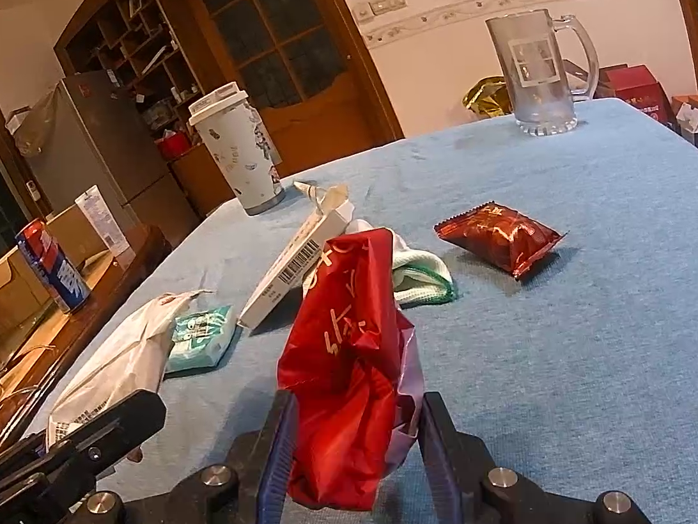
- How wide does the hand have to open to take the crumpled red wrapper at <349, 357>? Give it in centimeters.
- 5 centimeters.
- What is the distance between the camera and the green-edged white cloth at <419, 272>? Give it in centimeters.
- 24 centimeters.
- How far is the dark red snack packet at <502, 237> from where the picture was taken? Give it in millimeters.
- 217 millimeters.
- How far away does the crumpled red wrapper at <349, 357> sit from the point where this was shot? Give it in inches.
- 5 inches.
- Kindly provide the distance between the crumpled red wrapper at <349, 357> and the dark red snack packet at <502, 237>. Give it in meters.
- 0.14 meters.
